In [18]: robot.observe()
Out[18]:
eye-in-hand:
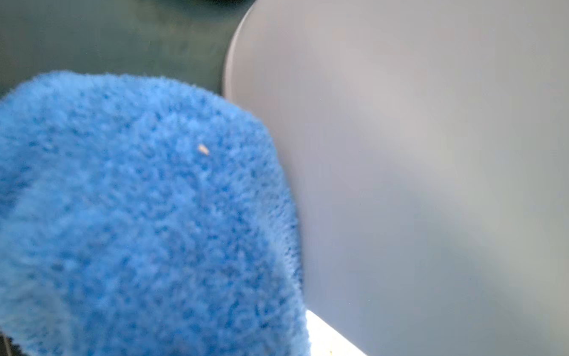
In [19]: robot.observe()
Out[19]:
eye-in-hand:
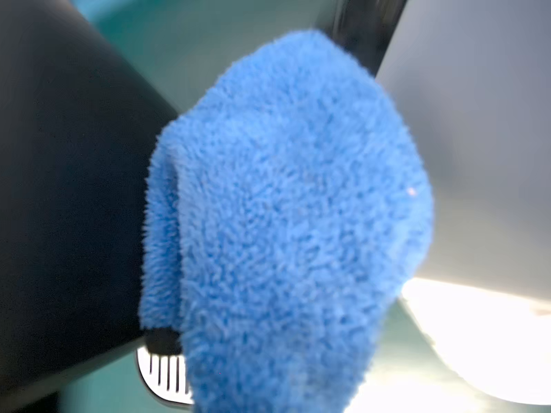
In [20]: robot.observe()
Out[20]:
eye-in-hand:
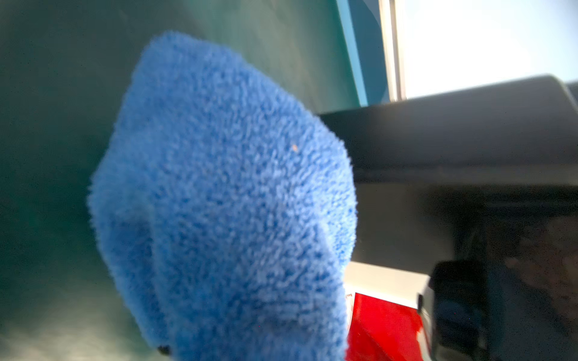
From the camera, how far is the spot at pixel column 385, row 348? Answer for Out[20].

The distance from the camera to the spot at pixel column 385, row 348 is 41.0 cm.

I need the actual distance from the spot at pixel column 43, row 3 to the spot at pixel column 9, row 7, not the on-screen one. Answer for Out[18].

The spot at pixel column 43, row 3 and the spot at pixel column 9, row 7 are 1.1 cm apart.

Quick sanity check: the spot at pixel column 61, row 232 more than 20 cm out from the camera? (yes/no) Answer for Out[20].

no

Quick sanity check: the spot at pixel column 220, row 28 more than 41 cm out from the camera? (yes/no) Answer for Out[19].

no

